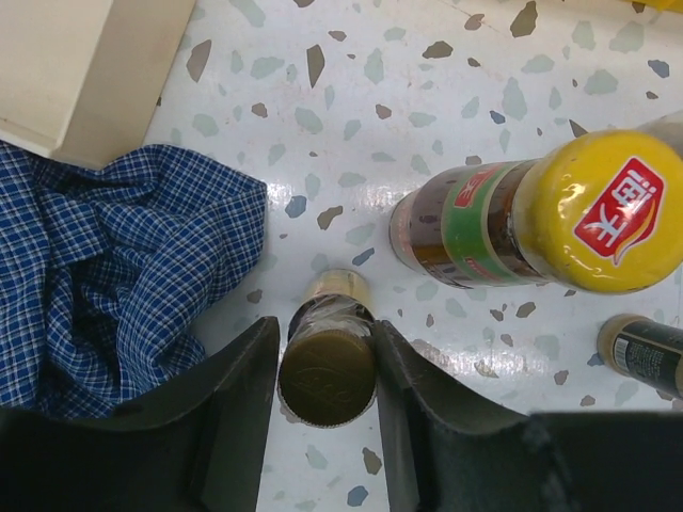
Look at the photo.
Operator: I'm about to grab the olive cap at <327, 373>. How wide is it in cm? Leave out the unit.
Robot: 2.7
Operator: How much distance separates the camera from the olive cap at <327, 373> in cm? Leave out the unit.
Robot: 11.6
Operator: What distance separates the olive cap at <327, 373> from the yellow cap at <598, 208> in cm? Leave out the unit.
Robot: 7.8
